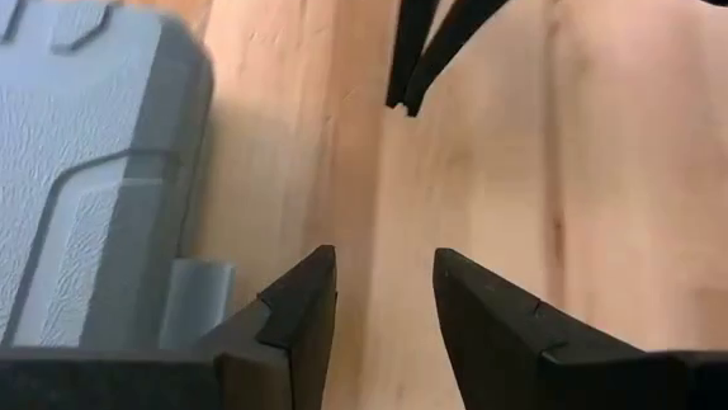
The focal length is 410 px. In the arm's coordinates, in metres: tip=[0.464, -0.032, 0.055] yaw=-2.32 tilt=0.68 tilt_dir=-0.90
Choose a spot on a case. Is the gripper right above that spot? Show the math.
Case: at (51, 180)
Where the gripper would land: (352, 290)
Error right in the image ~ -0.091 m
Error up in the image ~ 0.022 m
Image right, in the arm's axes = (cos(yaw), sin(yaw)) = (cos(-2.32), sin(-2.32)) = (-0.681, -0.732)
Image up, in the arm's axes = (-sin(yaw), cos(yaw)) = (0.732, -0.681)
Move = error right * image right + error up * image up = -0.091 * (-0.681, -0.732) + 0.022 * (0.732, -0.681) = (0.078, 0.052) m
Target = tip + move = (0.464, -0.032) + (0.078, 0.052) = (0.542, 0.020) m
Length of the move = sqrt(0.078**2 + 0.052**2) = 0.094 m
Lined up (within 0.02 m)? 0.094 >= 0.02, so no
